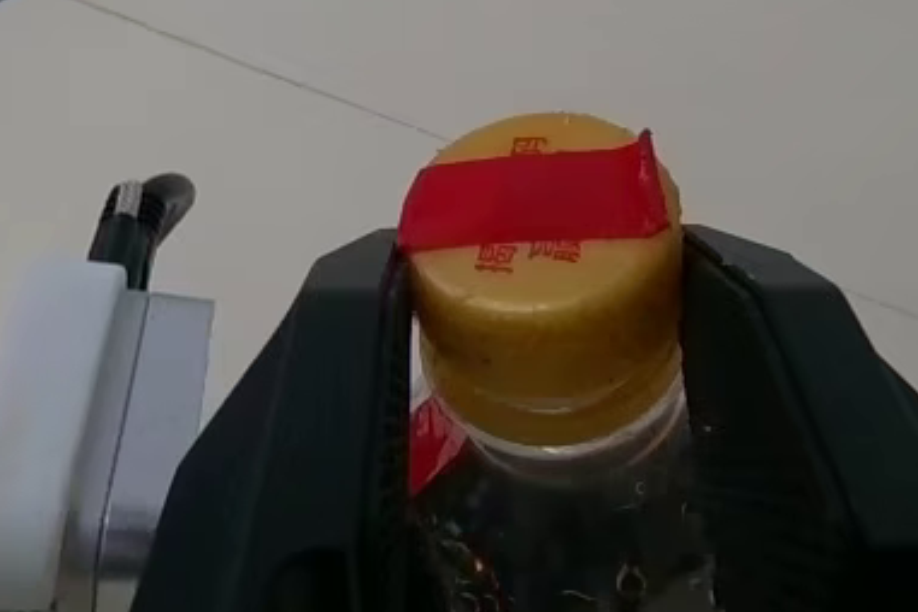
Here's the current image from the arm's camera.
Relative to the camera, the yellow cap sits at a depth of 8.4 centimetres.
Relative to the camera, the bottle sits at a depth of 9.9 centimetres.
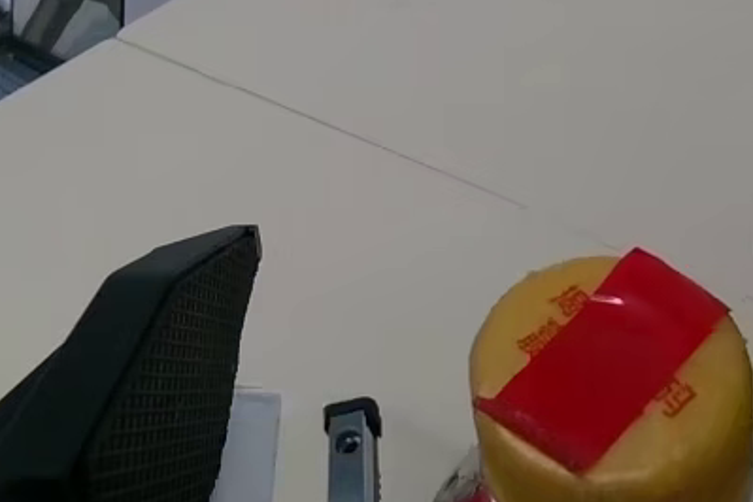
Relative to the camera, the red label strip at x=584, y=389 sits at a depth of 8.1 centimetres.
